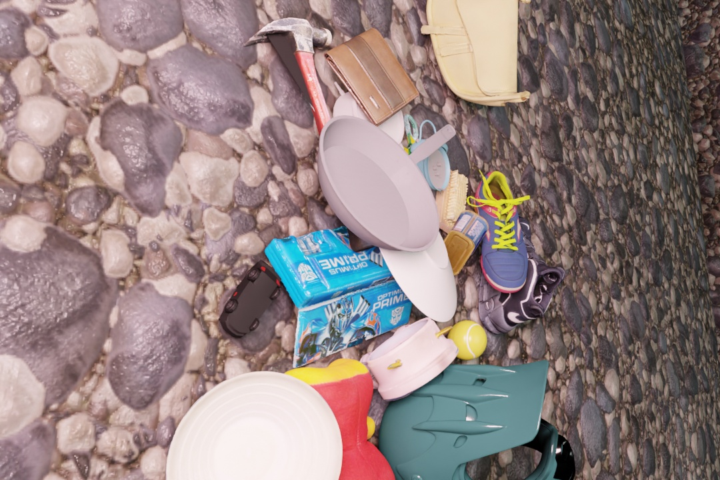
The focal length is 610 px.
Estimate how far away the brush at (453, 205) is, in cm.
106.6
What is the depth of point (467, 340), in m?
0.978
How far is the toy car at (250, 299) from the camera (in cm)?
70.4
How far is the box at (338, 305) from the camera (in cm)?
83.0
